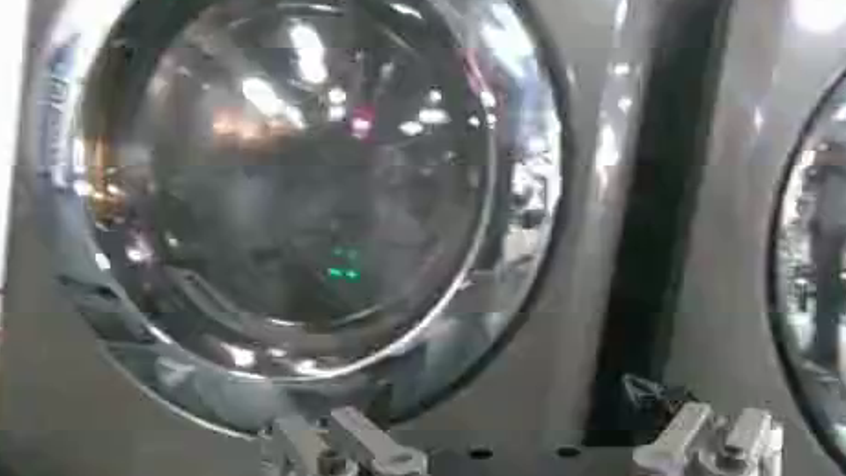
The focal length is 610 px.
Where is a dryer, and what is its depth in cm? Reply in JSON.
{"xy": [324, 155], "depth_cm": 66.6}
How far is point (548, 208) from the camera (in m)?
0.61
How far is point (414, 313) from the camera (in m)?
0.64
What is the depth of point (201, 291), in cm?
69.4
